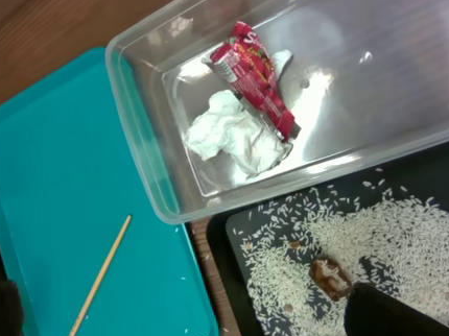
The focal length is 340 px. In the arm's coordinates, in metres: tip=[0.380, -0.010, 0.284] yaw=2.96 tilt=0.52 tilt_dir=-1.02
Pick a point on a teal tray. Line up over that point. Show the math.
Teal tray: pixel (63, 187)
Where the gripper would land: (279, 196)
Error right in the picture ~ -0.294 m
Error up in the picture ~ -0.001 m
Picture right, in the arm's axes = (cos(yaw), sin(yaw)) = (cos(2.96), sin(2.96)) = (-0.984, 0.181)
Picture up, in the arm's axes = (-sin(yaw), cos(yaw)) = (-0.181, -0.984)
Move = error right * picture right + error up * picture up = -0.294 * (-0.984, 0.181) + (-0.001) * (-0.181, -0.984) = (0.289, -0.052) m
New position = tip + move = (0.380, -0.010) + (0.289, -0.052) = (0.669, -0.062) m
Distance to move = sqrt(0.289**2 + (-0.052)**2) = 0.294 m
Lined up before the move (within 0.02 m)? 0.294 >= 0.02, so no
